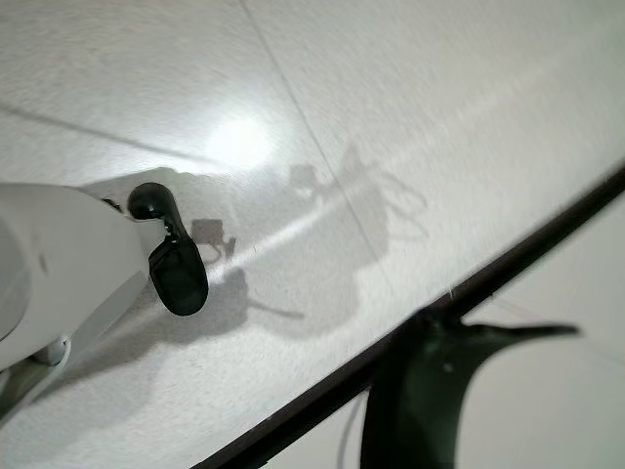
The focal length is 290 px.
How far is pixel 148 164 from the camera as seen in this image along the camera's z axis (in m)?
0.19

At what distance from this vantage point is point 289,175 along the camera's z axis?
208mm

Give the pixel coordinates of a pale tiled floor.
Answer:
(371, 118)

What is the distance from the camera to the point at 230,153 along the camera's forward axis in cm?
20.2
